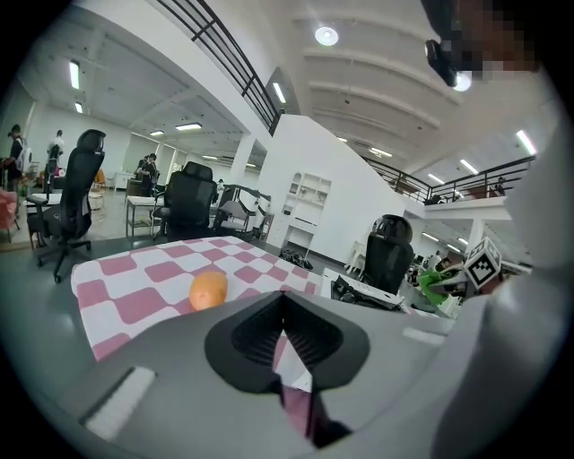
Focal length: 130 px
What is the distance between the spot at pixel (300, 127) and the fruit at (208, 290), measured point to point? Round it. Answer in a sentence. My estimate is 14 feet.
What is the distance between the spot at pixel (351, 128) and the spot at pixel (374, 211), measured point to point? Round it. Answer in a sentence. My estimate is 19 feet.
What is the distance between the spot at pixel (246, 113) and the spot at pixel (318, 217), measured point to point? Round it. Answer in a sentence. My estimate is 9 feet.
